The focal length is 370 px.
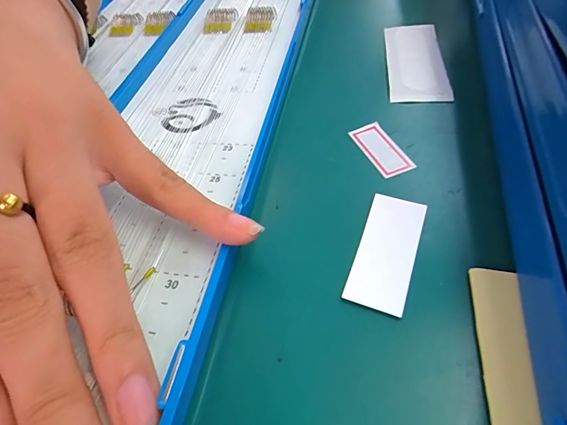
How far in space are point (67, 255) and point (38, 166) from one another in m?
0.030

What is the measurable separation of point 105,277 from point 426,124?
0.147m

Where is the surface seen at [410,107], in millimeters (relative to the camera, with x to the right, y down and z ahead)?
(63, -52, 183)

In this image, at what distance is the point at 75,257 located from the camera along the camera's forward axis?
0.101 meters

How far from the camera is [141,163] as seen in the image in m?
0.133

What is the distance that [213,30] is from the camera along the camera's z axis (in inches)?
9.99

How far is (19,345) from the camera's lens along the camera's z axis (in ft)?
0.299

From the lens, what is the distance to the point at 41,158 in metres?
0.110

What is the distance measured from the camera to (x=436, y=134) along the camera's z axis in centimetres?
16.5

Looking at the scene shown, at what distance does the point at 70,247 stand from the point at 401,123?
0.146 metres

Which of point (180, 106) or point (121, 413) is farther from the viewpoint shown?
point (180, 106)

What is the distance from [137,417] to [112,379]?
11mm

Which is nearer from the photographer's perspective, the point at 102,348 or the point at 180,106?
the point at 102,348

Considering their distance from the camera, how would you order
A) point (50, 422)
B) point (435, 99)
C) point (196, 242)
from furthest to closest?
point (435, 99)
point (196, 242)
point (50, 422)

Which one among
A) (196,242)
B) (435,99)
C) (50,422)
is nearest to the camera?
(50,422)

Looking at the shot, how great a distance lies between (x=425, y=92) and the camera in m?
0.186

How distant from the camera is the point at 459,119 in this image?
6.58 inches

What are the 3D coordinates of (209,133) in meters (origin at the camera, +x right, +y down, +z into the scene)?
(-0.036, -0.038, 0.178)

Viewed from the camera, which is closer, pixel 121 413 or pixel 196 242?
pixel 121 413

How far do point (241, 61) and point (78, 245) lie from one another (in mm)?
160

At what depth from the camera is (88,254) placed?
103mm

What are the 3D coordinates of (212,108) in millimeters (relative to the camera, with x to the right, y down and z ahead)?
(-37, -54, 192)

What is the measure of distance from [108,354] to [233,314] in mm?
42
